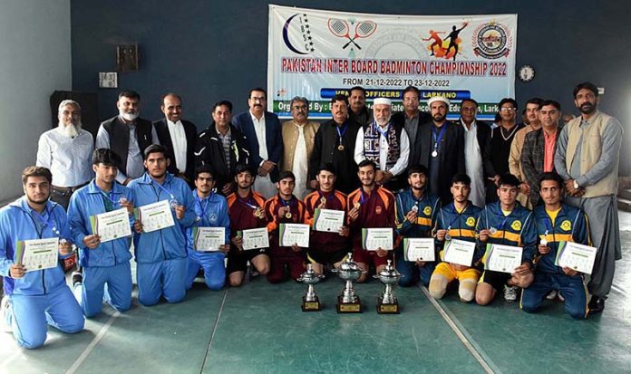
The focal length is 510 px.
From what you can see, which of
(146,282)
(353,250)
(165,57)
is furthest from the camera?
(165,57)

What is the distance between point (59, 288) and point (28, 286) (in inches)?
8.2

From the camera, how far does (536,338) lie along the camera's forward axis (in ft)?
11.8

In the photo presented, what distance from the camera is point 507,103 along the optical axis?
527 centimetres

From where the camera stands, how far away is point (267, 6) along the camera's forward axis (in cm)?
819

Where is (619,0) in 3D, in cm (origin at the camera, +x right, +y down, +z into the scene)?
(533, -327, 889)

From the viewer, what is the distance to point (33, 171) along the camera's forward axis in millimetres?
3406

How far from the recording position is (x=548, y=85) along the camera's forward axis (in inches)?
346

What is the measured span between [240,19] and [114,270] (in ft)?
17.6

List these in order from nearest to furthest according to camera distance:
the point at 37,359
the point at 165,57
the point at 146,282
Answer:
the point at 37,359, the point at 146,282, the point at 165,57

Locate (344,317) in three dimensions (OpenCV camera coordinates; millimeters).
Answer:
(221, 1011, 3932)

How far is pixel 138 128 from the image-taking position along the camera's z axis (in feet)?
16.2

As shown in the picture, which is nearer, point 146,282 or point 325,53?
point 146,282

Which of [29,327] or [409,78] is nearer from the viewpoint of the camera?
[29,327]

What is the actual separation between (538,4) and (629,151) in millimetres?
3346

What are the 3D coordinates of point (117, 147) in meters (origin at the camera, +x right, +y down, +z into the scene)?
(-1.91, -0.38, 4.89)

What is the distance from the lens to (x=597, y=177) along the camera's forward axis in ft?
13.4

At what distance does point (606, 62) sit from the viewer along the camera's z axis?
8.97 m

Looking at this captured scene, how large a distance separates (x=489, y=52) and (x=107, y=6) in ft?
20.2

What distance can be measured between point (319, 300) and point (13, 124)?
4.56 m

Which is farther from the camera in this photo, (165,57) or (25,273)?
(165,57)

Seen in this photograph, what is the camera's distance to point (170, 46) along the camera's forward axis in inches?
319

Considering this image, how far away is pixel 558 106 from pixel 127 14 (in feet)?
21.2
